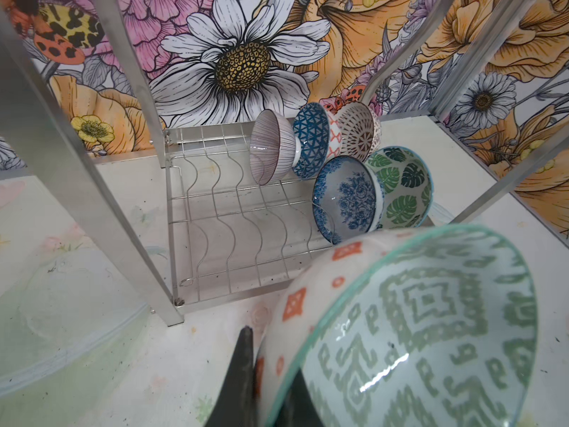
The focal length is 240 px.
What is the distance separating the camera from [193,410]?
26.0cm

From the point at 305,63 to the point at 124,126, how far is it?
0.362 meters

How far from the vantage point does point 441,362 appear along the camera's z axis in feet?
0.416

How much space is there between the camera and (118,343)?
0.909 ft

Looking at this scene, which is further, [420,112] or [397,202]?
[420,112]

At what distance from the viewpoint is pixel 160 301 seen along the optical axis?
0.232 m

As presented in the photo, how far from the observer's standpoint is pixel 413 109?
70.0cm

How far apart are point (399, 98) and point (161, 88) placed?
57.5cm

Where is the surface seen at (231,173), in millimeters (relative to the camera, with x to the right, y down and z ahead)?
(-103, -72, 444)

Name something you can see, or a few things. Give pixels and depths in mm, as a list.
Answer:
- held bowl [422,333]: 129 mm

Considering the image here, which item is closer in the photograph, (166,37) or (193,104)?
(166,37)

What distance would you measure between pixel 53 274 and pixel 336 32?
58.3 cm

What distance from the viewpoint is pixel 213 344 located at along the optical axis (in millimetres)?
296

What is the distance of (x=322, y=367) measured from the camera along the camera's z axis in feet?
0.403

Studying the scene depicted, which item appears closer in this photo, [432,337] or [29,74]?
[29,74]

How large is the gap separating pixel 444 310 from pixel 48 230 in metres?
0.480

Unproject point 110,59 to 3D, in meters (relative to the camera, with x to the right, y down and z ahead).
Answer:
(-0.266, -0.219, 0.335)

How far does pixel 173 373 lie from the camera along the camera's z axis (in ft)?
0.895
